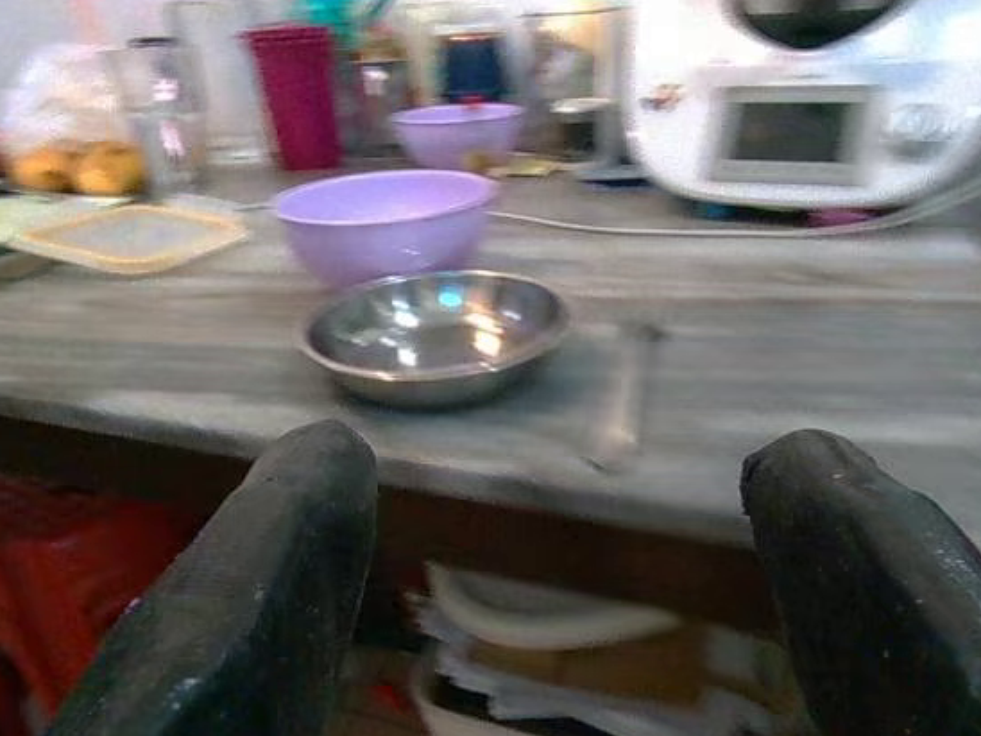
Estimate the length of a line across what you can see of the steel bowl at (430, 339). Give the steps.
Actual size ≈ 12.7 cm
Edge pixels: (301, 339), (563, 339)
Apparent size = 563 - 301 = 262 px
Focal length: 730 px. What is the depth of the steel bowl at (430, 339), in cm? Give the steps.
Depth = focal length · actual size / apparent size = 730 · 12.7 / 262 = 35.4 cm
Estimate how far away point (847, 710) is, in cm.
7.4
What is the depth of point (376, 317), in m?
0.395
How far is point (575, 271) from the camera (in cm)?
49.0
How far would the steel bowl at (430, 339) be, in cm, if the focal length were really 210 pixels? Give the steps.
Depth = focal length · actual size / apparent size = 210 · 12.7 / 262 = 10.2 cm
